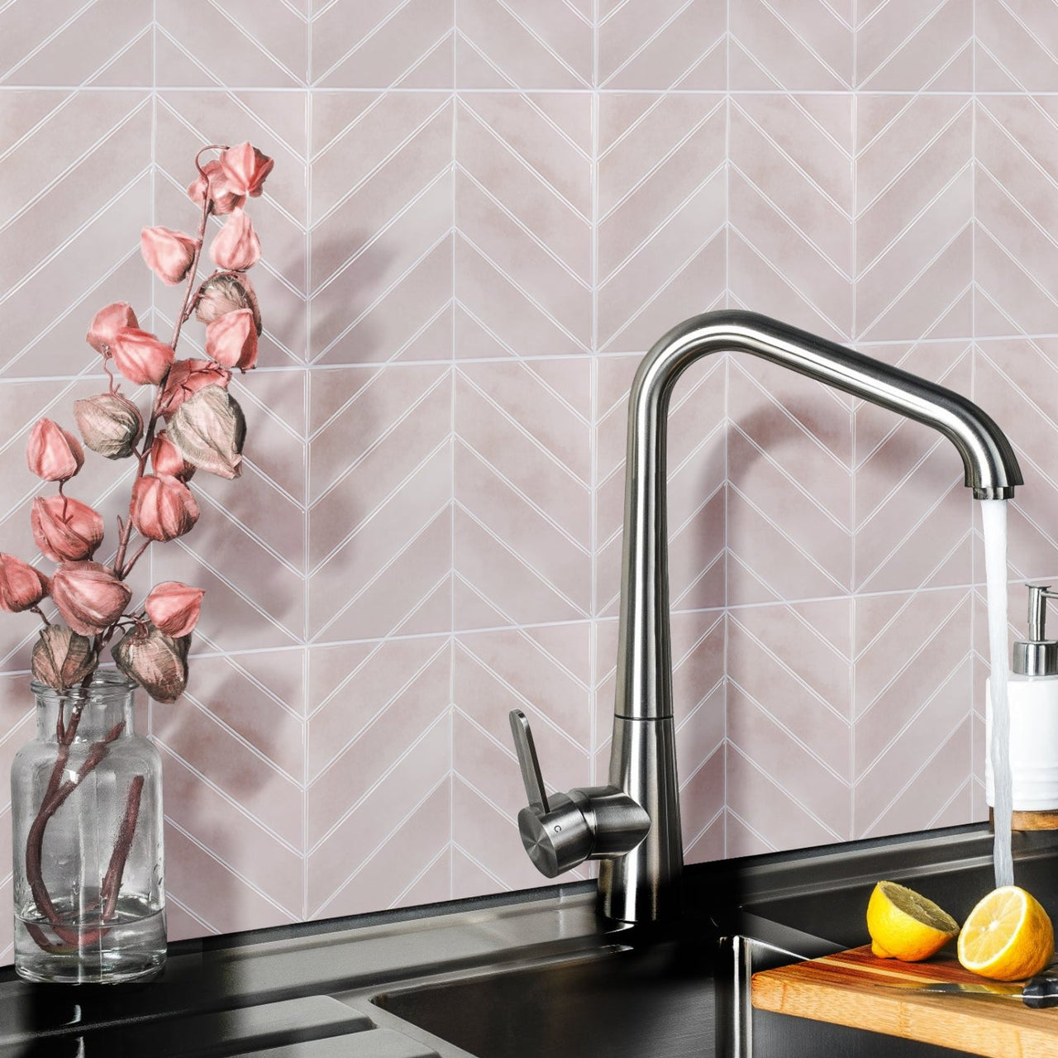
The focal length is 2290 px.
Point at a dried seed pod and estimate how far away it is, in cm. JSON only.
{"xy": [210, 431], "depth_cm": 125.6}
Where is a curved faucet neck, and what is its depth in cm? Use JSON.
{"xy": [652, 467], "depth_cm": 140.0}
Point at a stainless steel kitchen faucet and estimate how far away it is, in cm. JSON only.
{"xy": [642, 637], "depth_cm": 140.5}
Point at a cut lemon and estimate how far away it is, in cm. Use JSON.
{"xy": [906, 924], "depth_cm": 136.7}
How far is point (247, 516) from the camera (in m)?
1.400
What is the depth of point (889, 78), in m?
1.594
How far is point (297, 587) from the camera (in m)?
1.416
